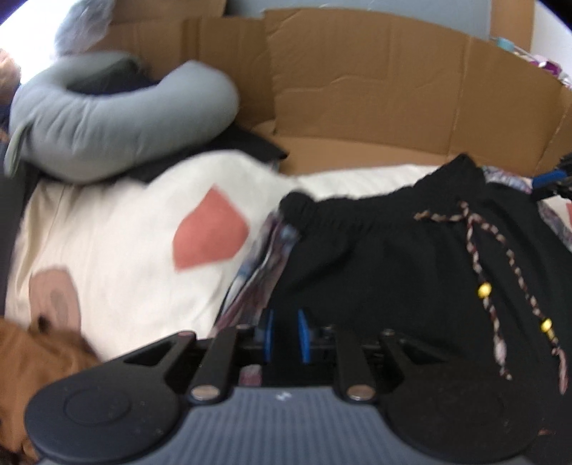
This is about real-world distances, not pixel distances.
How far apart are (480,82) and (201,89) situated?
15.76 inches

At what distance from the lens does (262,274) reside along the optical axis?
18.5cm

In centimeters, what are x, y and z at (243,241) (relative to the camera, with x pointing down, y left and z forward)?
(-0.5, 3.3, 20.8)

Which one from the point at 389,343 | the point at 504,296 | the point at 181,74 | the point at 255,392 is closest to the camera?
the point at 255,392

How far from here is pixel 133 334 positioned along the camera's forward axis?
0.17 m

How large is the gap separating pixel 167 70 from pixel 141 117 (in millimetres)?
201

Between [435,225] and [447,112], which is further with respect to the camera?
[447,112]

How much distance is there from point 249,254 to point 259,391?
13.6cm

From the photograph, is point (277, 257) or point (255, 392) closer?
point (255, 392)

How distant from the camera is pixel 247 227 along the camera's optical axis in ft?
0.71

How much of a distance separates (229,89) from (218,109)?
4.8cm

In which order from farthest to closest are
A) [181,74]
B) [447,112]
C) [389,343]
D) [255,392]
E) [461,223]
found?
[447,112] → [181,74] → [461,223] → [389,343] → [255,392]

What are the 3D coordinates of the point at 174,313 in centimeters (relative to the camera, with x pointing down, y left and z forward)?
(4.8, 8.1, 17.5)

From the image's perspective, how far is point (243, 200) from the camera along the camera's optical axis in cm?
22.6

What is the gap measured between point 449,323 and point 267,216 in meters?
0.17

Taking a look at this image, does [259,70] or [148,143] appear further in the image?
[259,70]

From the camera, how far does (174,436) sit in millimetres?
40

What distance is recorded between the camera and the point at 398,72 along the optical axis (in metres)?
0.29

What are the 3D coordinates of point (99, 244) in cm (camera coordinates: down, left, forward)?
(-0.3, 16.2, 18.6)

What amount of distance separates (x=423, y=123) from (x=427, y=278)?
0.983 ft

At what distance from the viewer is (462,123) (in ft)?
1.05

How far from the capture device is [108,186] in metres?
0.22

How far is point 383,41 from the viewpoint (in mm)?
265
